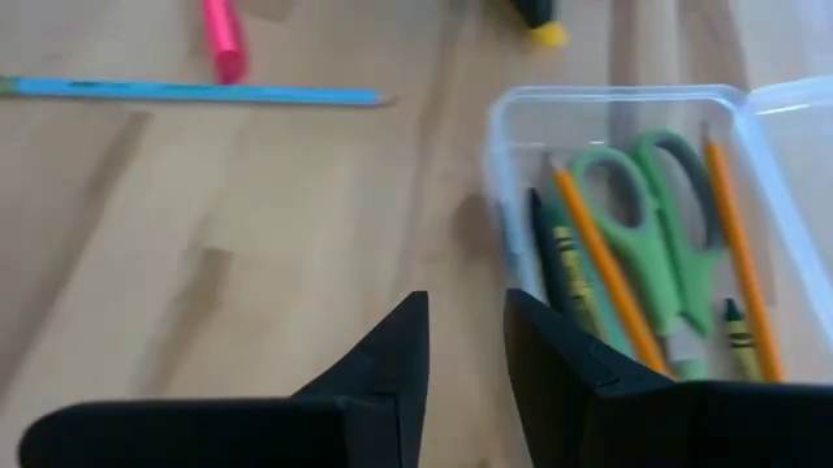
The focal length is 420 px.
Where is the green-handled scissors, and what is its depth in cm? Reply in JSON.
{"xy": [669, 265], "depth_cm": 18.9}
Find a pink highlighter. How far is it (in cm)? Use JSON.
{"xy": [227, 44], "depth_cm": 20.1}
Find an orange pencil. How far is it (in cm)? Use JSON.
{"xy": [719, 170], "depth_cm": 20.0}
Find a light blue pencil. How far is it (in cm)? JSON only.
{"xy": [16, 85], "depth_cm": 18.9}
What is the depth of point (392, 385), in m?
0.061
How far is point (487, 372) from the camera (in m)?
0.175
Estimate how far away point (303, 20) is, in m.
0.226
